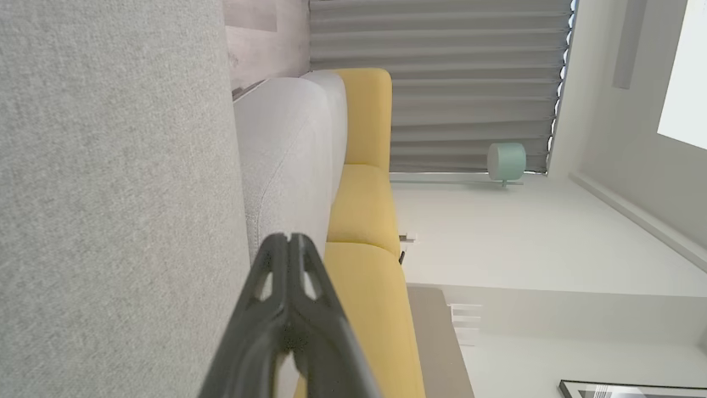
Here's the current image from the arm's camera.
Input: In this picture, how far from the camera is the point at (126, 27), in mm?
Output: Roughly 170 mm.
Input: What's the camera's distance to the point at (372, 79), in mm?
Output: Roughly 2827 mm.
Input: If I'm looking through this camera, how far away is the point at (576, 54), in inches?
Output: Roughly 136.7 in.
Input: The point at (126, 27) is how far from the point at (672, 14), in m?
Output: Roughly 3.510 m.
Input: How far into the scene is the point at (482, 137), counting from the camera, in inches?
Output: Roughly 147.5 in.
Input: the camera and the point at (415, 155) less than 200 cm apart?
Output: No.
